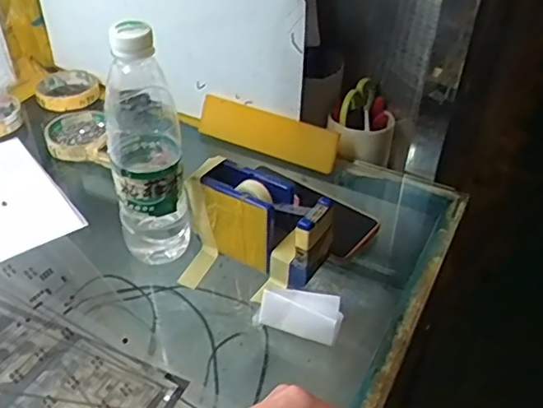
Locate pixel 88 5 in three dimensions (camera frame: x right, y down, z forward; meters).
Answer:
(-0.249, -0.270, 0.766)

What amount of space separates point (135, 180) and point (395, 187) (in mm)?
329

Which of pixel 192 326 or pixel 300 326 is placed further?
pixel 192 326

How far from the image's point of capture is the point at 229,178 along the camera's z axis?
0.552 meters

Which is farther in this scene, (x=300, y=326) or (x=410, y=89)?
(x=410, y=89)

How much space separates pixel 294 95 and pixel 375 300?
295 mm

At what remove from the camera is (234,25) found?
0.662 meters

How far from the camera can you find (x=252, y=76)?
2.269 feet

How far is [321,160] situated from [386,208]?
0.344 ft

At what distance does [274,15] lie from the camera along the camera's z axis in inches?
24.28

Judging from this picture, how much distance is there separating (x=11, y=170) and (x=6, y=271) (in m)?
0.171

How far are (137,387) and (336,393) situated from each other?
12.15 inches

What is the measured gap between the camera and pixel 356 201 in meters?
0.716

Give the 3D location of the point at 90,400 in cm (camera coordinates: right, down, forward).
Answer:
(-14.0, 15.1, 43.4)

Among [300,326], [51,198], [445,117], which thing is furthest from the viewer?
[445,117]

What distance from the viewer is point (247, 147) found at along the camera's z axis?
2.375 feet

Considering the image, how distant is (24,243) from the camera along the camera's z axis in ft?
1.885

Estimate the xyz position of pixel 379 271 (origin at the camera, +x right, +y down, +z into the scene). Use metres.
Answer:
(0.149, 0.093, 0.772)

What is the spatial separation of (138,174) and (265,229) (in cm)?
12.2

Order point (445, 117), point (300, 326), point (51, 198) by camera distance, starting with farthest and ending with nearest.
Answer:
point (445, 117)
point (51, 198)
point (300, 326)

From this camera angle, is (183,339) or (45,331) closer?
(45,331)

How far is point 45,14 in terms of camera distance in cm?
82.2

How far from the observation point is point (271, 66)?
66.9 cm
